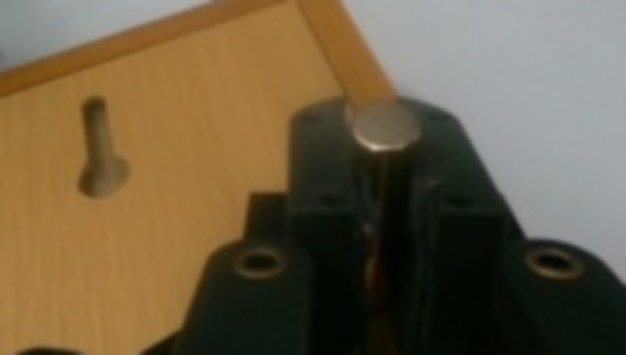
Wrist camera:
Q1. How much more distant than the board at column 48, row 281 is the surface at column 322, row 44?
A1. 39 millimeters

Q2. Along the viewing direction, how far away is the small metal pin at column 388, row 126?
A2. 92 millimeters

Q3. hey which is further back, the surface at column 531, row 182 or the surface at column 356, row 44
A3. the surface at column 531, row 182

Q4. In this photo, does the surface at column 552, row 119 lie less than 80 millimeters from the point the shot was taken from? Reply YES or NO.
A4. NO

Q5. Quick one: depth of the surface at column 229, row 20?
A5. 154 millimeters

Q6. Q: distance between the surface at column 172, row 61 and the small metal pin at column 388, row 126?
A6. 73 millimeters

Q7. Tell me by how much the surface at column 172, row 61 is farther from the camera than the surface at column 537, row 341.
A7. 86 millimeters

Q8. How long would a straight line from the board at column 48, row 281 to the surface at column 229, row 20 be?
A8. 75 millimeters

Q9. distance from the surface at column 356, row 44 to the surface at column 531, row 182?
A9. 60 millimeters

